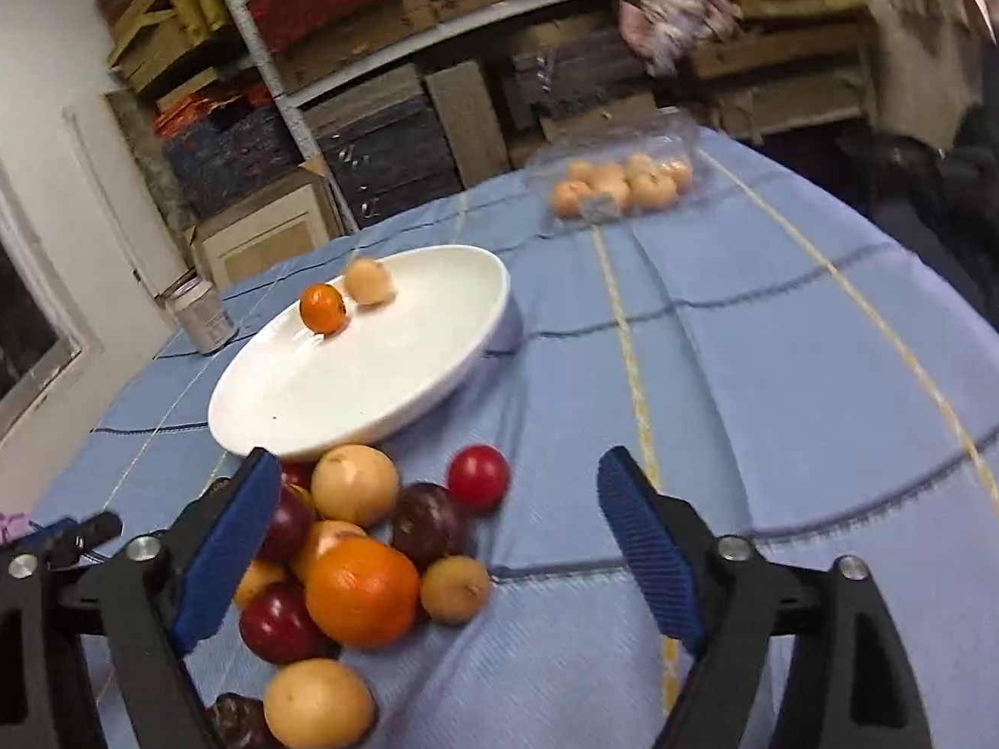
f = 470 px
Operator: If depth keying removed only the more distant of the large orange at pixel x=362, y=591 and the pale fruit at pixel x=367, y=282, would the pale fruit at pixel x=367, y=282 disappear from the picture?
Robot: Yes
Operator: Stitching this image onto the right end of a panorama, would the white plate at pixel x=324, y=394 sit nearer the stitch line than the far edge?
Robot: Yes
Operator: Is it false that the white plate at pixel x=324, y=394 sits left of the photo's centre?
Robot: No
